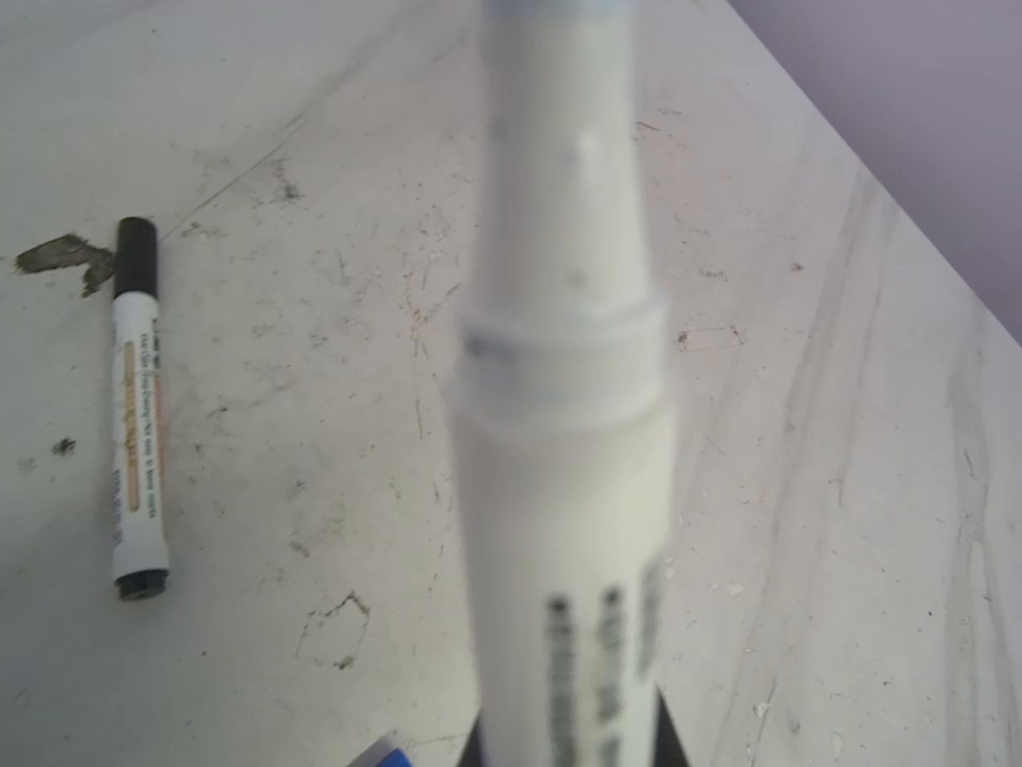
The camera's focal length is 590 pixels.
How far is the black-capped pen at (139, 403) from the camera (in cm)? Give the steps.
True size: about 13.7 cm
Edges: (139, 218), (141, 598)
Size in pixels = sqrt((141 - 139)^2 + (598 - 218)^2) = 380 px
Distance = focal length * true size / size in pixels = 590 * 13.7 / 380 = 21.3 cm
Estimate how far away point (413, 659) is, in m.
0.211
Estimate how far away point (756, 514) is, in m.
0.303
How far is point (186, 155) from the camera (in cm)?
26.9
